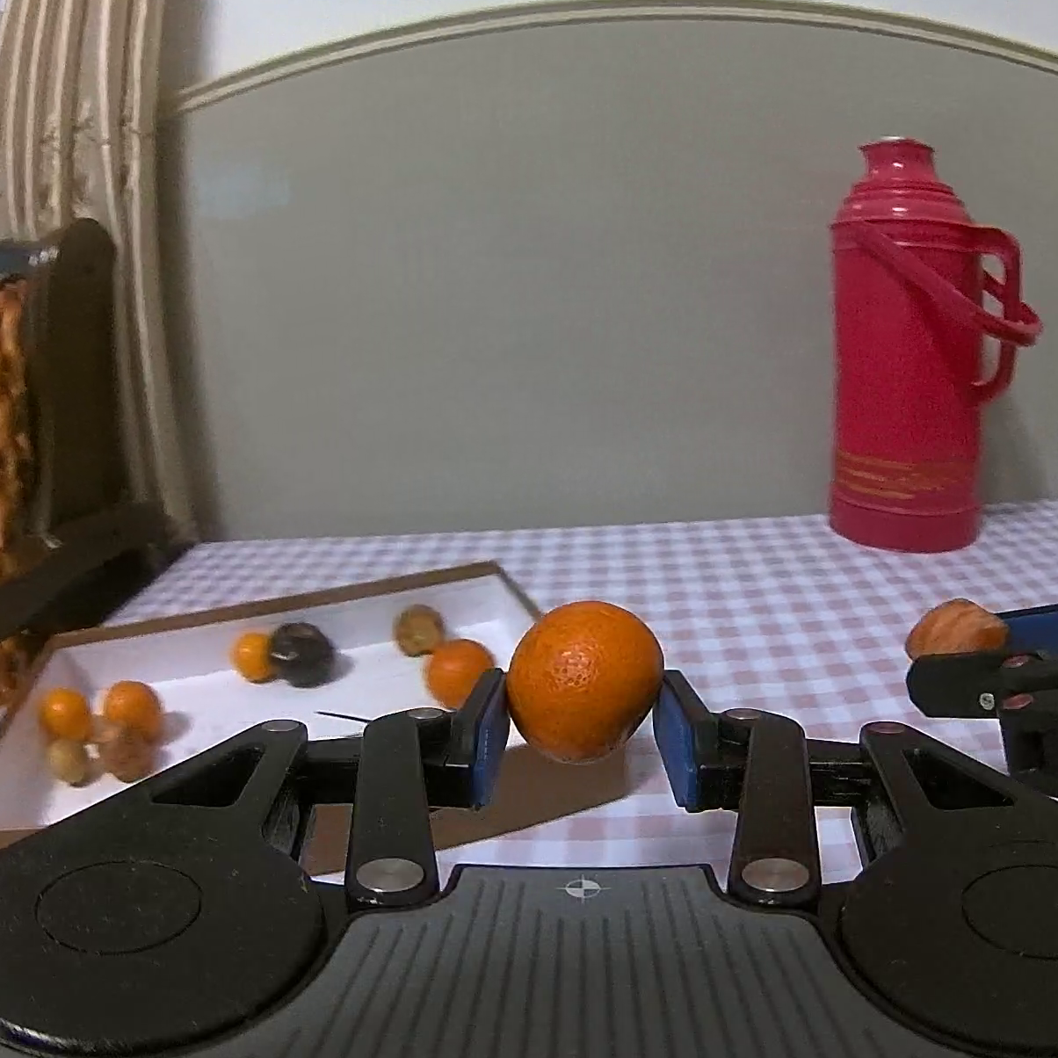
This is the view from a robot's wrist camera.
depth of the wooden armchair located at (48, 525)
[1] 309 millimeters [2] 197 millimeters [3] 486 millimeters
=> 3
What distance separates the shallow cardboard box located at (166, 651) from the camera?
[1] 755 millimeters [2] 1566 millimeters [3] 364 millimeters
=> 3
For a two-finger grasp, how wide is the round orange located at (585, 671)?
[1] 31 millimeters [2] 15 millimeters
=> 1
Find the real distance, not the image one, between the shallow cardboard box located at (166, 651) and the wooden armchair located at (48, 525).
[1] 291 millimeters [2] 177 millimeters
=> 1
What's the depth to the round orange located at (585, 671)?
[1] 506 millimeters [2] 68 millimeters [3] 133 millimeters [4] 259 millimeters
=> 3
